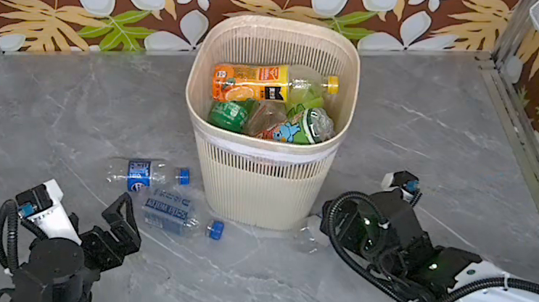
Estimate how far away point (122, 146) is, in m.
1.071
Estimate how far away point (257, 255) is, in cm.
93.2
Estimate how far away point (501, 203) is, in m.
0.995
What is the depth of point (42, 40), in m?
1.240
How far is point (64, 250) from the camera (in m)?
0.573
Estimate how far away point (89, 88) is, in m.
1.169
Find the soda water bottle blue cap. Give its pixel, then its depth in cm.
(170, 211), 92.0 cm
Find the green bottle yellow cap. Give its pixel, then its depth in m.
(231, 114), 0.892 m
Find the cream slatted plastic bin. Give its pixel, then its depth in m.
(261, 195), 0.937 m
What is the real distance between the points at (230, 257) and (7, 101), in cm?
59.2
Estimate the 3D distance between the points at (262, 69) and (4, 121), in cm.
58.6
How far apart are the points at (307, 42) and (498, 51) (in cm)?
61.7
